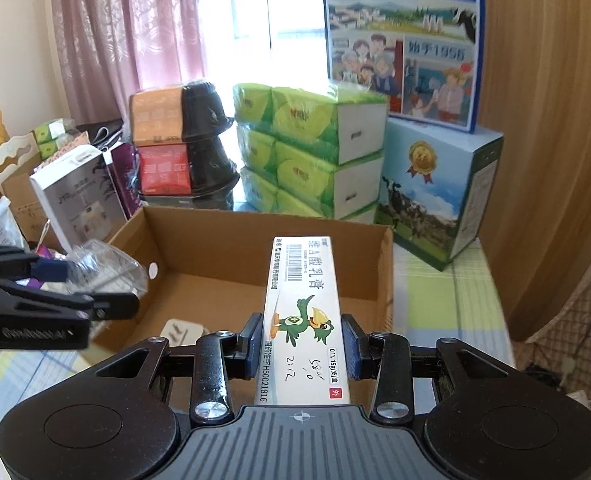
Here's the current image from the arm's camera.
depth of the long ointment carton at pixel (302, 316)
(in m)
Approx. 0.118 m
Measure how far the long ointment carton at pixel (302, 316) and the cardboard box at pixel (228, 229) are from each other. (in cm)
Approx. 27.9 cm
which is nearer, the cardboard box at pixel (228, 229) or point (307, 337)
Point (307, 337)
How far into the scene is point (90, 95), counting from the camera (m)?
Approx. 1.343 m
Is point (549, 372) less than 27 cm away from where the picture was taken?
No
